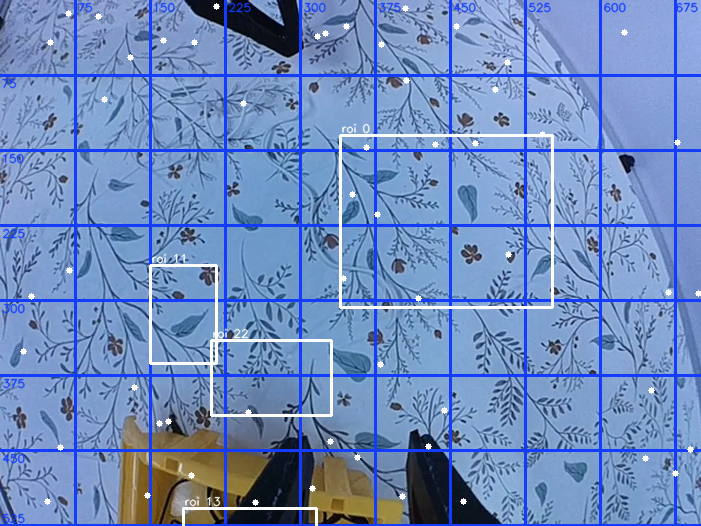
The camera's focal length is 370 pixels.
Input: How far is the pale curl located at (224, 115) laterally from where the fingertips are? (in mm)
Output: From here, 111 mm to the left.
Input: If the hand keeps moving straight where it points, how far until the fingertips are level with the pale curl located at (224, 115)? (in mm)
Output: 257 mm or so.
